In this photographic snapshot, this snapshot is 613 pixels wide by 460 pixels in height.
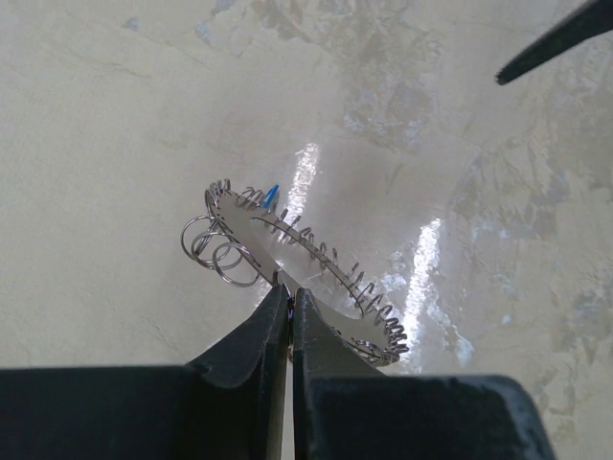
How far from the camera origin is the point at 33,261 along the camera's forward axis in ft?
1.03

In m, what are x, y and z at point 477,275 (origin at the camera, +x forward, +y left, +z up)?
(0.330, -0.146, -0.038)

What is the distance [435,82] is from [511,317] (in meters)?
0.23

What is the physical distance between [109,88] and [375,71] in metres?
0.26

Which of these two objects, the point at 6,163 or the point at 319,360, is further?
the point at 6,163

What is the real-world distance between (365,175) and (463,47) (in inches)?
6.93

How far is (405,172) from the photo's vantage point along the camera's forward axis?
0.35 metres

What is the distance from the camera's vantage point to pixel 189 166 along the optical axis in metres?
0.34

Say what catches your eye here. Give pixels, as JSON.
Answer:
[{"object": "ring", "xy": [316, 259]}]

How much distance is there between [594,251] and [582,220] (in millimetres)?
30

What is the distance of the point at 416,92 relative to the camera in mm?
365

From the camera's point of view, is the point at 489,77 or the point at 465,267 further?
the point at 489,77

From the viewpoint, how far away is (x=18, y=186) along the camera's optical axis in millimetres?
327

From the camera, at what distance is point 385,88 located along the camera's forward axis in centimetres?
36.4

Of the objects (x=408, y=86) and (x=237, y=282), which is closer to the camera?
(x=237, y=282)

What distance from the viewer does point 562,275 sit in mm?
334

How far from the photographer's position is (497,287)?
12.95 inches

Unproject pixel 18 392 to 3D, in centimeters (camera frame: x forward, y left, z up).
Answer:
(3.2, 2.6, -1.4)
